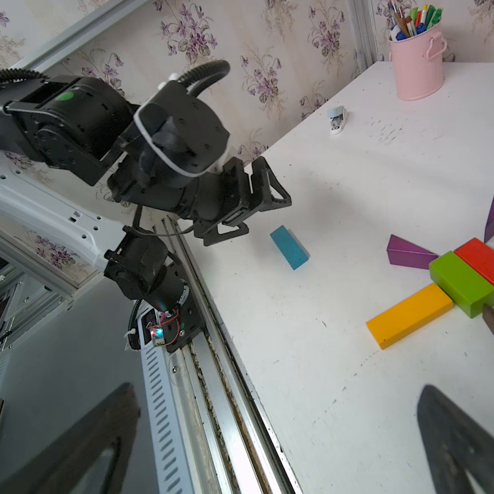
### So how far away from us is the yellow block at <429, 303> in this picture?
Estimated at 12.5 in.

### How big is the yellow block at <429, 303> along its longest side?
I'd say 3.6 in.

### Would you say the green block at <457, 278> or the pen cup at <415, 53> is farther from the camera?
The farther one is the pen cup.

